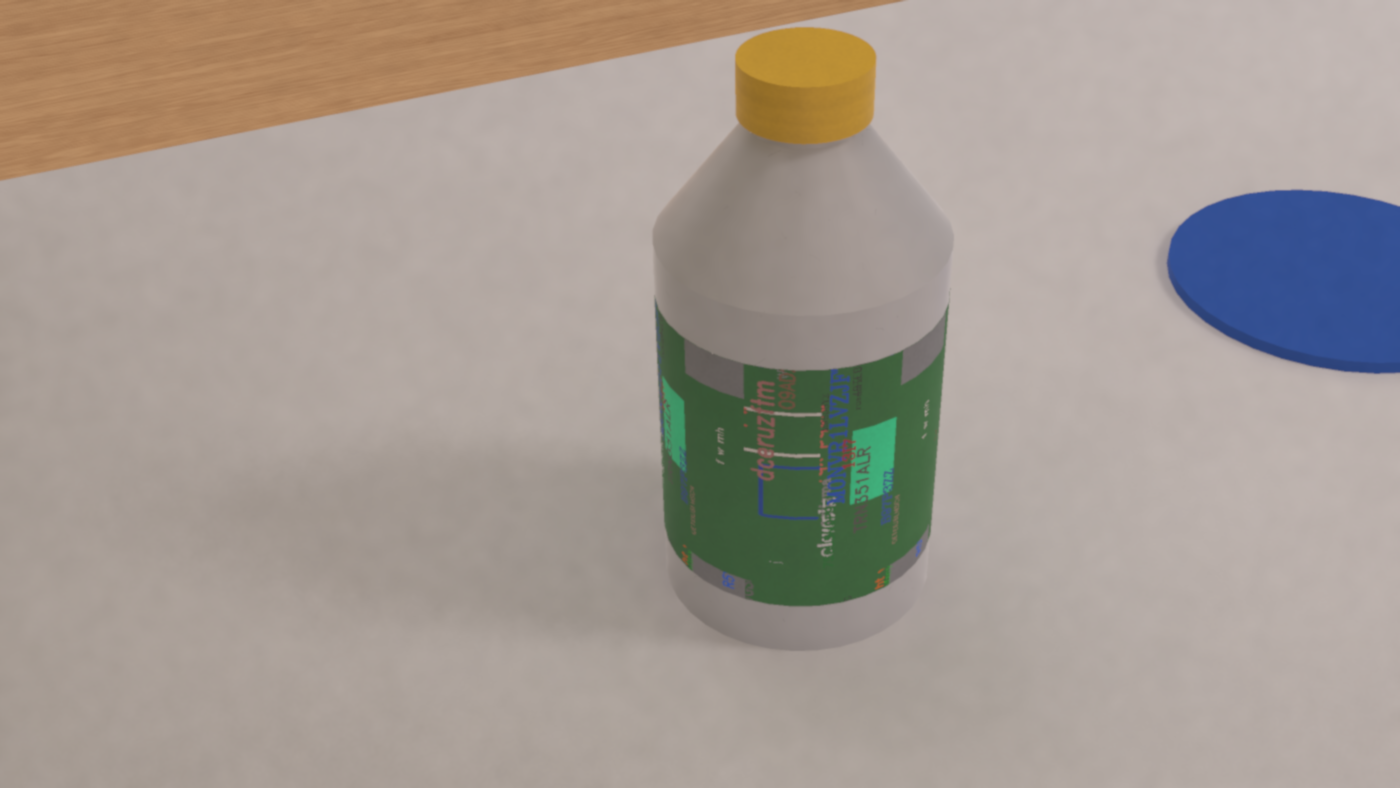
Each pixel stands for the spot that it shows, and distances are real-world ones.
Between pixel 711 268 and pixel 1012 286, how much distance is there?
0.208 meters

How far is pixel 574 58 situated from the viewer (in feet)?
6.960

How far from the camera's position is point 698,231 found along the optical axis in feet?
1.186

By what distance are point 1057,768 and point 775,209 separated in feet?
0.467

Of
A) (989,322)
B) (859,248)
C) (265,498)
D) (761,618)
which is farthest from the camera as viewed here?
(989,322)

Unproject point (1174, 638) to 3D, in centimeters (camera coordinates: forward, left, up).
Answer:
(40.9, -11.7, -6.0)

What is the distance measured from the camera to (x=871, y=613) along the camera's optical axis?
407 millimetres

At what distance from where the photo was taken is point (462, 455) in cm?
47.4

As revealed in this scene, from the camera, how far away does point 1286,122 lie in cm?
62.8

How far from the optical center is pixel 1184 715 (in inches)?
15.32

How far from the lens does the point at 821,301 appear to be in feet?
1.150

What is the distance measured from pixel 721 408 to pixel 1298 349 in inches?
8.61

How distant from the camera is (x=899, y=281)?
35.5 centimetres

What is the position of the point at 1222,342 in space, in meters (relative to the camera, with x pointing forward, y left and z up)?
(0.512, -0.161, 0.016)

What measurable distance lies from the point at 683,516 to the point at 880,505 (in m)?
0.049

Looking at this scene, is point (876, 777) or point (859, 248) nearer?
point (859, 248)

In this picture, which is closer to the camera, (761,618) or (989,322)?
(761,618)

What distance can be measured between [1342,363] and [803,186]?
227 millimetres

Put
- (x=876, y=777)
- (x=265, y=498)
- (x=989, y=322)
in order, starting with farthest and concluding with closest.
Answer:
(x=989, y=322) > (x=265, y=498) > (x=876, y=777)

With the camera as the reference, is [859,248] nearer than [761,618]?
Yes

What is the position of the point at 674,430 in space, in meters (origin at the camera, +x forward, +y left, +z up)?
(0.391, 0.006, -0.009)

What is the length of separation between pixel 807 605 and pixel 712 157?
0.362ft

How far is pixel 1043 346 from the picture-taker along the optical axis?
0.512m
